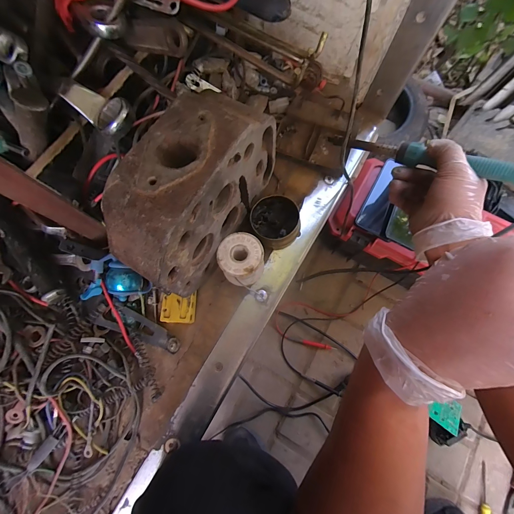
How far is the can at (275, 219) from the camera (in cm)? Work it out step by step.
Endpoints: (275, 195), (275, 250)
True size ≈ 7.5 cm
Size in pixels = 250 - 195 = 55 px
Focal length ≈ 270 px
Depth = focal length · true size / size in pixels = 270 · 7.5 / 55 = 36.8 cm
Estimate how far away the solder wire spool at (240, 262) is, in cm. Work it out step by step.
Endpoints: (240, 232), (240, 286)
True size ≈ 6.8 cm
Size in pixels = 286 - 232 = 54 px
Depth = focal length · true size / size in pixels = 270 · 6.8 / 54 = 34.0 cm
